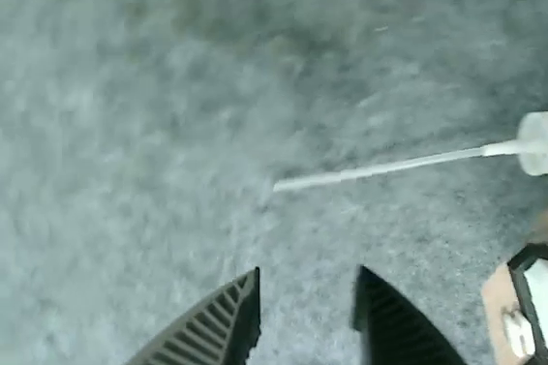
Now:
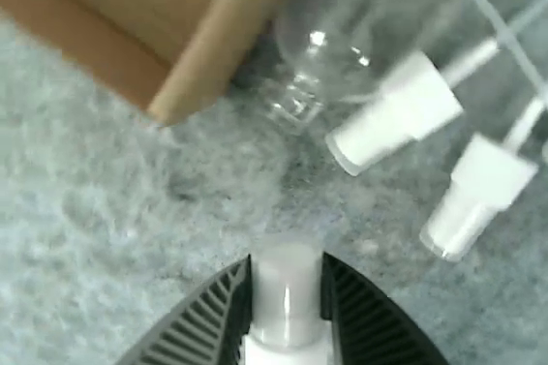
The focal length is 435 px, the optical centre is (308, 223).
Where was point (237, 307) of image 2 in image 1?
on the gripper
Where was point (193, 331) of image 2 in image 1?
on the gripper
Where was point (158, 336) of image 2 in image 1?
on the gripper
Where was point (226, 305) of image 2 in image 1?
on the gripper
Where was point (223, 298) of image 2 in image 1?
on the gripper
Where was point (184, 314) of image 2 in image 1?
on the gripper
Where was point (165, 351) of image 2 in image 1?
on the gripper
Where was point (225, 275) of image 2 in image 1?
on the gripper
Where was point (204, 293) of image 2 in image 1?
on the gripper
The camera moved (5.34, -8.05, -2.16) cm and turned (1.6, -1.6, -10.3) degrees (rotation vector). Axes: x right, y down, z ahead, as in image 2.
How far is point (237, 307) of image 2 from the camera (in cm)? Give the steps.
In image 1: it moves with the camera, so can't triangulate
Depth by eye ≈ 11.4 cm
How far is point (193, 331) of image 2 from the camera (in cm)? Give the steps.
In image 1: it moves with the camera, so can't triangulate
Depth by eye ≈ 9.9 cm
